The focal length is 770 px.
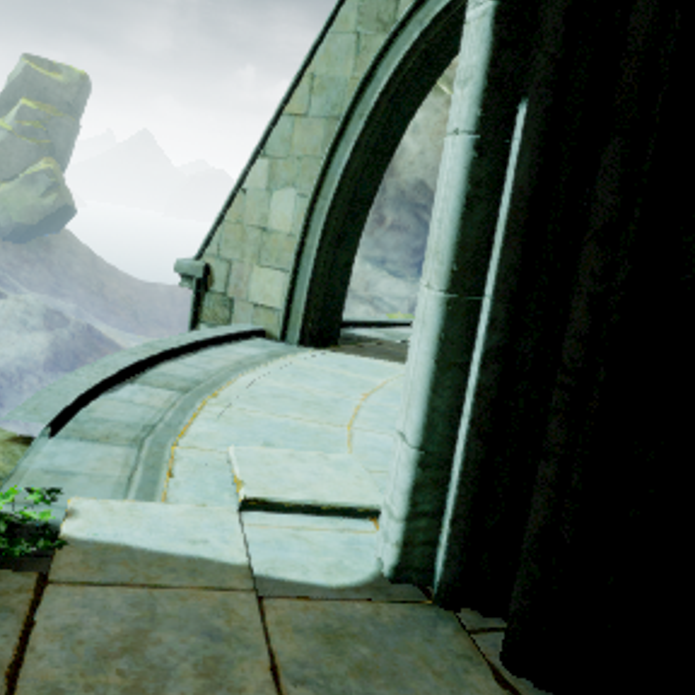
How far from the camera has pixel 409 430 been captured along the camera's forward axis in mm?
3290

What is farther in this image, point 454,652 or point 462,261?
point 462,261

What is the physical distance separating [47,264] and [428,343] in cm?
7013

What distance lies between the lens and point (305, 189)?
8110mm

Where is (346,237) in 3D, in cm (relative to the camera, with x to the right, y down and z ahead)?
(-2, -118, 818)

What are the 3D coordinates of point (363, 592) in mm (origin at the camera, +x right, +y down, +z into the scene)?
(63, 1003, 3223)

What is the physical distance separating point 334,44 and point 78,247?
68.5m

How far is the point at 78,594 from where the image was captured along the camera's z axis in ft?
9.14

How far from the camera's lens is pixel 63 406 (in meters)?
4.65

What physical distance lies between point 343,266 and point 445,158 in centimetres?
516

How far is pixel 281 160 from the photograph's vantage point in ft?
27.1

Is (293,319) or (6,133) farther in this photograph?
(6,133)

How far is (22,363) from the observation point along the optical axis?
48801 mm

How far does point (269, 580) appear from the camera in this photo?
3188 millimetres

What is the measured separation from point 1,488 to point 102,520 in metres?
0.60

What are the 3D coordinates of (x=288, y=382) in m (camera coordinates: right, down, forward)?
(-0.51, 0.29, 6.59)

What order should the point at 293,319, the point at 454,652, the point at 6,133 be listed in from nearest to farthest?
1. the point at 454,652
2. the point at 293,319
3. the point at 6,133

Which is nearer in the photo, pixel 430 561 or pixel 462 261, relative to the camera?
pixel 462 261

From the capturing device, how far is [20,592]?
270 cm

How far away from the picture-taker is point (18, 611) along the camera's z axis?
259 centimetres

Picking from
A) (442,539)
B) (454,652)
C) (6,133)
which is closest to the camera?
(454,652)

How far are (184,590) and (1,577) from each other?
66 cm

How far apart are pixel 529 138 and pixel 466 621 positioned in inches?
74.5
